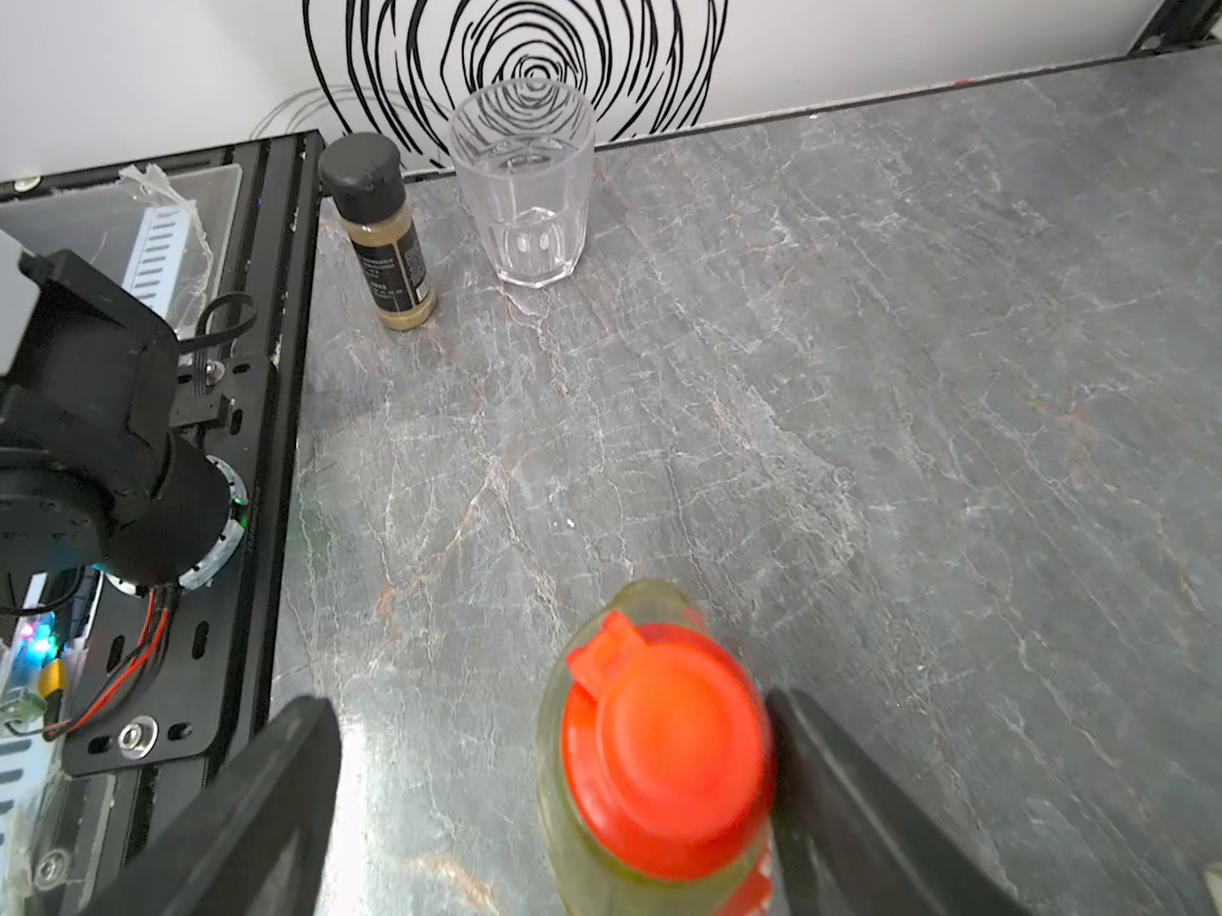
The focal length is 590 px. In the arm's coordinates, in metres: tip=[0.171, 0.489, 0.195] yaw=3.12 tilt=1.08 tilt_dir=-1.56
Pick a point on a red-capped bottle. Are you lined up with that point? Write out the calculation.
Red-capped bottle: pixel (656, 730)
Where the gripper would land if lowered straight down: (551, 721)
Error right in the image ≈ 0.014 m
Error up in the image ≈ -0.004 m
Image right, in the arm's axes = (cos(yaw), sin(yaw)) = (cos(3.12), sin(3.12)) = (-1.000, 0.022)
Image up, in the arm's axes = (-sin(yaw), cos(yaw)) = (-0.022, -1.000)
Move = error right × image right + error up × image up = 0.014 × (-1.000, 0.022) + (-0.004) × (-0.022, -1.000) = (-0.014, 0.004) m
Goal = tip + move = (0.171, 0.489) + (-0.014, 0.004) = (0.157, 0.493) m
Length of the move = √((-0.014)² + 0.004²) = 0.015 m
Lined up (within 0.02 m)? 0.015 < 0.02, so yes
